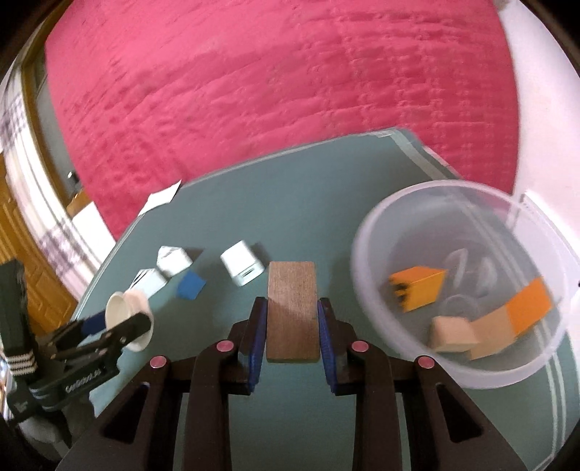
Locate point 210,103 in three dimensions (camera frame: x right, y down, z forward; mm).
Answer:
(-213, -378, 480)

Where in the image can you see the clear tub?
(460, 370)

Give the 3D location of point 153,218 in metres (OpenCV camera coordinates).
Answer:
(-0.353, -0.069, 0.501)

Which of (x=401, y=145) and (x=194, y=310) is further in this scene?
(x=401, y=145)

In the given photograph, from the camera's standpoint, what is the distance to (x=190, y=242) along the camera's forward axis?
343 millimetres

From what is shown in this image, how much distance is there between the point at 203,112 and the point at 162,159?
0.700 feet

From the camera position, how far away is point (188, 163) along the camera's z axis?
596 millimetres

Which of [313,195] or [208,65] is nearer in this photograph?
[313,195]

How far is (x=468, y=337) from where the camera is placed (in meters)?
0.11

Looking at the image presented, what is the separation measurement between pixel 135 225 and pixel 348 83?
2.219ft

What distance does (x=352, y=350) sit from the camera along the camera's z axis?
0.252 feet

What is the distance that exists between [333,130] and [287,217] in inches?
13.54

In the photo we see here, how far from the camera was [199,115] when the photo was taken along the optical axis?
502 mm

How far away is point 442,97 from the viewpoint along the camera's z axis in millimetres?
385

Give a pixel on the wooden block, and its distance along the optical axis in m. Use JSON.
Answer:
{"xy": [292, 312], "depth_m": 0.116}

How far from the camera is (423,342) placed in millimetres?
133

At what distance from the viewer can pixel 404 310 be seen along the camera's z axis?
0.510 ft

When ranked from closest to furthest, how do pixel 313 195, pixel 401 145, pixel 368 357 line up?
1. pixel 368 357
2. pixel 313 195
3. pixel 401 145

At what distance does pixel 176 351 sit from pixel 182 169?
1.899 ft
